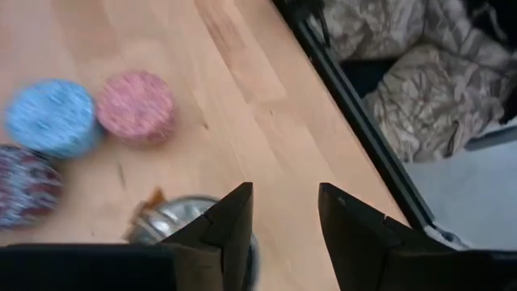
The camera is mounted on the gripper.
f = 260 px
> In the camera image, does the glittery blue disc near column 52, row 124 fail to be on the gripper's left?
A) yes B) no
B
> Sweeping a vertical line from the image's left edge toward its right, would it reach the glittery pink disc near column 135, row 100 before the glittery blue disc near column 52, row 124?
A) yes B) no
B
